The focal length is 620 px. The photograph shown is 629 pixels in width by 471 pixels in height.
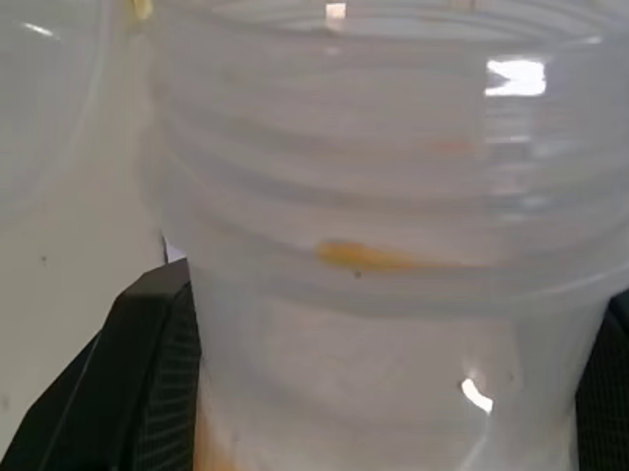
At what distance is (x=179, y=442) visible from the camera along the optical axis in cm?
7.1

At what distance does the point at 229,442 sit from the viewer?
0.08 meters

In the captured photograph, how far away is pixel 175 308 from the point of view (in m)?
0.07

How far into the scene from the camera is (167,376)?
0.221 ft

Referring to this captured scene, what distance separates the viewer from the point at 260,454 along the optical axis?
3.02 inches

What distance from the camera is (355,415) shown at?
74mm

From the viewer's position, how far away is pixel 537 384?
0.07m

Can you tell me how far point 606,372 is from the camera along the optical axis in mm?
73

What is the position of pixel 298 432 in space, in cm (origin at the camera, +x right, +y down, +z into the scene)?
(-0.2, 2.4, 7.6)

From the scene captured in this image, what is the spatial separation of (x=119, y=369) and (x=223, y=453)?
0.02 m

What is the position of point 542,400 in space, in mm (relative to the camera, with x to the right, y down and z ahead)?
(27, 20, 74)

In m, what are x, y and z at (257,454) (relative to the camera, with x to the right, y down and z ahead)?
(-0.007, 0.027, 0.077)

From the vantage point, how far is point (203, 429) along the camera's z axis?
0.08 m

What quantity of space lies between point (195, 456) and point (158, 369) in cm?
1.7
